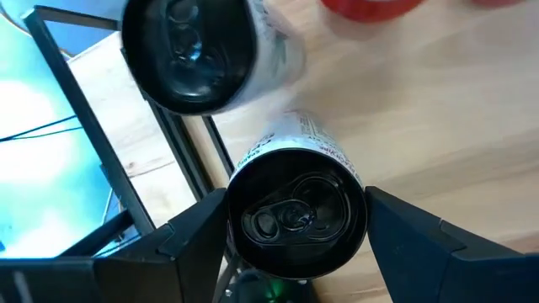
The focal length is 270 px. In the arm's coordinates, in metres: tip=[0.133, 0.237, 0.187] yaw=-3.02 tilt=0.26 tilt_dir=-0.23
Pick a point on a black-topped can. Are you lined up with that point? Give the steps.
Black-topped can: pixel (298, 204)
Where the gripper would land: (296, 201)
Error right in the picture ≈ 0.001 m
Error up in the picture ≈ 0.002 m
Picture right, in the arm's axes = (cos(yaw), sin(yaw)) = (cos(-3.02), sin(-3.02)) = (-0.993, -0.121)
Picture up, in the arm's axes = (-sin(yaw), cos(yaw)) = (0.121, -0.993)
Move = error right · picture right + error up · picture up = 0.001 · (-0.993, -0.121) + 0.002 · (0.121, -0.993) = (-0.001, -0.002) m
New position = tip + move = (0.133, 0.237) + (-0.001, -0.002) = (0.132, 0.235) m
Distance to move = √((-0.001)² + (-0.002)²) = 0.002 m
Lined up (within 0.02 m)? 0.002 < 0.02, so yes
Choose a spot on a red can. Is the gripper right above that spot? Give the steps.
Red can: pixel (362, 15)
Where the gripper would land: (296, 201)
Error right in the picture ≈ 0.022 m
Error up in the picture ≈ 0.076 m
Picture right, in the arm's axes = (cos(yaw), sin(yaw)) = (cos(-3.02), sin(-3.02)) = (-0.993, -0.121)
Picture up, in the arm's axes = (-sin(yaw), cos(yaw)) = (0.121, -0.993)
Move = error right · picture right + error up · picture up = 0.022 · (-0.993, -0.121) + 0.076 · (0.121, -0.993) = (-0.013, -0.078) m
New position = tip + move = (0.133, 0.237) + (-0.013, -0.078) = (0.120, 0.159) m
Distance to move = √((-0.013)² + (-0.078)²) = 0.079 m
Lined up (within 0.02 m)? 0.079 ≥ 0.02, so no
